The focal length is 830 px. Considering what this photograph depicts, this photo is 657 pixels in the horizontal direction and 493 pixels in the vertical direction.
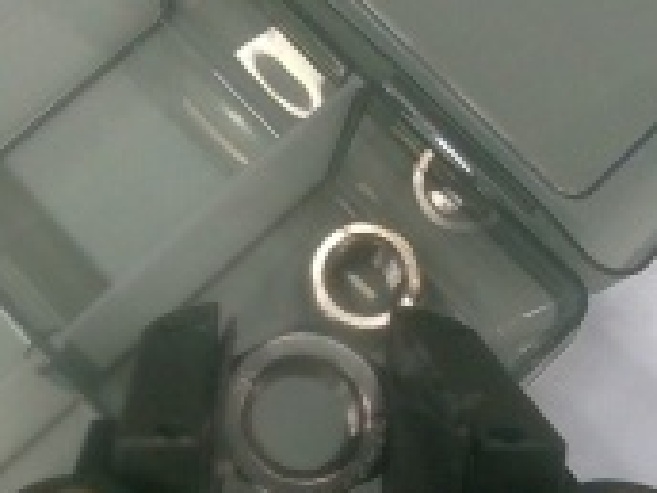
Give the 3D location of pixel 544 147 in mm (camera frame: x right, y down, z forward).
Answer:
(42, -19, 176)

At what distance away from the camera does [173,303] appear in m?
0.15

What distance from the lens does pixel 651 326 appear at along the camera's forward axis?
171 mm

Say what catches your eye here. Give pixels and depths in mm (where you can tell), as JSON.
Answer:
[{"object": "loose metal ring", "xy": [330, 265]}, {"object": "metal nut", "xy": [353, 449], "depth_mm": 95}]

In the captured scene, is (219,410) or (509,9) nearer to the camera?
(219,410)

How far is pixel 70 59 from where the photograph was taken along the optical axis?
158mm

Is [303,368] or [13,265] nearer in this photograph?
[303,368]

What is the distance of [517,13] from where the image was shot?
0.18m

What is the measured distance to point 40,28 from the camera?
0.14 meters

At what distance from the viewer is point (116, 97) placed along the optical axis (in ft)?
0.56

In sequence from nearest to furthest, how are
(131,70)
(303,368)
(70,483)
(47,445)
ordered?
(70,483) → (303,368) → (47,445) → (131,70)

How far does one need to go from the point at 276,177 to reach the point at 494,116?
5.8cm

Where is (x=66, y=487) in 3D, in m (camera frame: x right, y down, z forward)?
(-0.023, 0.021, 0.069)

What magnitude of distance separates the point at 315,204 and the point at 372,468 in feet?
0.26

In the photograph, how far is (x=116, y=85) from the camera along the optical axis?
0.17 metres

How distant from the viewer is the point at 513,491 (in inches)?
2.90

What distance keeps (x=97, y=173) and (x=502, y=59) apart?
8.6cm
